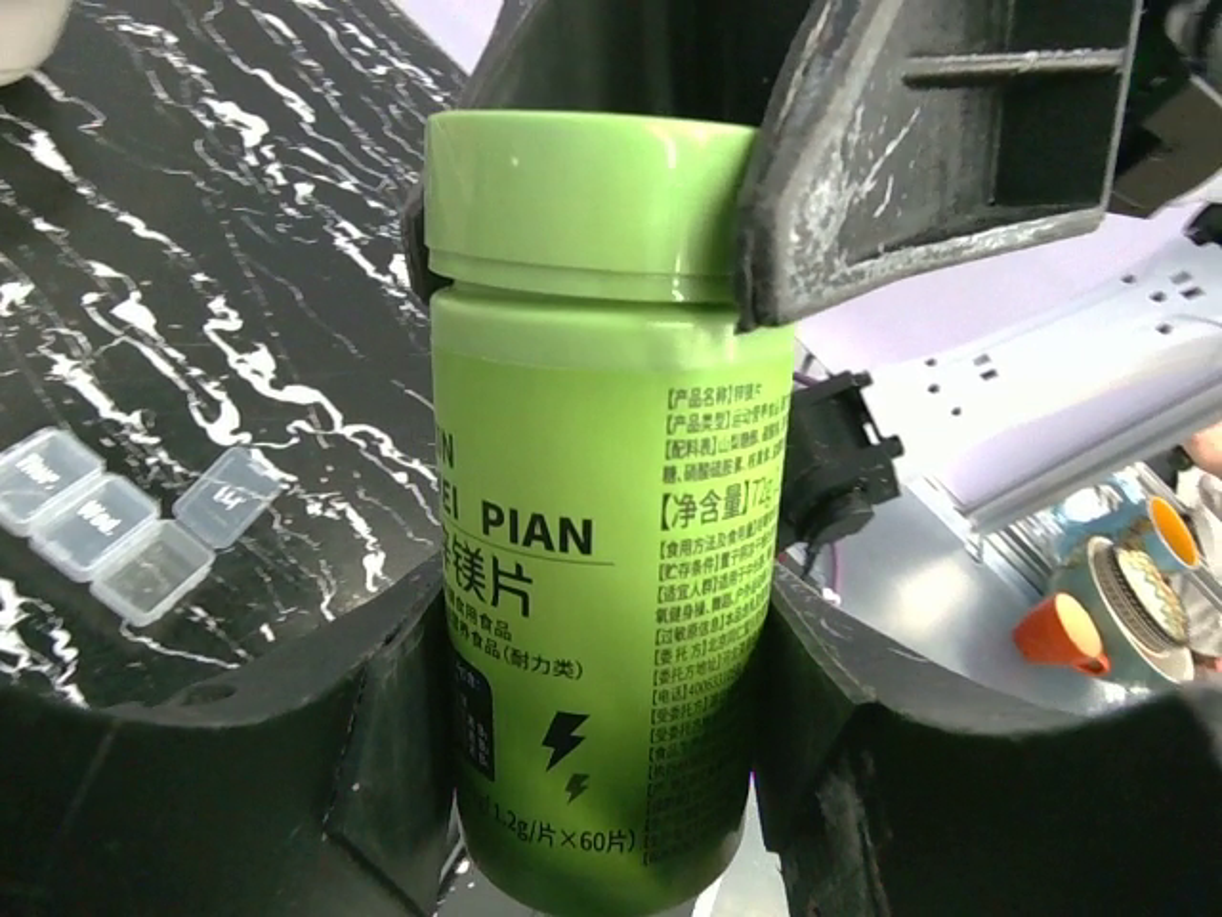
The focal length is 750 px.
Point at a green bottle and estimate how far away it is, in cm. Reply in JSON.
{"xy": [613, 421], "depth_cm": 8.3}
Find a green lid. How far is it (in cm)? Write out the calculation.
Location: (545, 201)
Endpoints: (577, 294), (592, 113)
Size in the image = √((592 − 577)² + (294 − 113)²) = 182 px
True size ≈ 1.8 cm
Distance = focal length × true size ÷ size in the image = 750 × 1.8 ÷ 182 = 7.4 cm
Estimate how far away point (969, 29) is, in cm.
9.6
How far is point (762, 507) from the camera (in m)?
0.098
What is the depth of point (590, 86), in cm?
13.1
